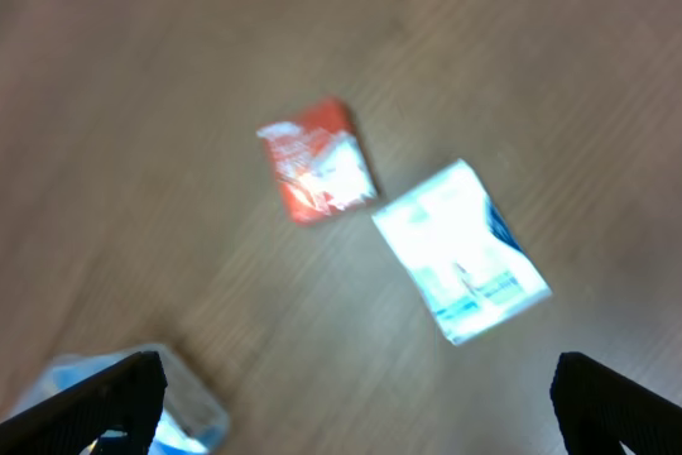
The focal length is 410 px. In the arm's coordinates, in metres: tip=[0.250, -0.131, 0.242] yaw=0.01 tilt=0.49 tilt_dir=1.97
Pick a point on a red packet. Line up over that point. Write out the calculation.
Red packet: pixel (312, 144)
Going straight down, the gripper lands at: (411, 278)
Offset right in the picture ≈ -0.080 m
Offset up in the picture ≈ 0.106 m
Picture right, in the arm's axes = (cos(yaw), sin(yaw)) = (cos(0.01), sin(0.01)) = (1.000, 0.010)
Picture up, in the arm's axes = (-sin(yaw), cos(yaw)) = (-0.010, 1.000)
Move = offset right · picture right + offset up · picture up = -0.080 · (1.000, 0.010) + 0.106 · (-0.010, 1.000) = (-0.081, 0.105) m
Goal = tip + move = (0.250, -0.131) + (-0.081, 0.105) = (0.169, -0.026) m
Distance to move = √((-0.081)² + 0.105²) = 0.133 m
Lined up before the move (within 0.02 m)? 0.133 ≥ 0.02, so no
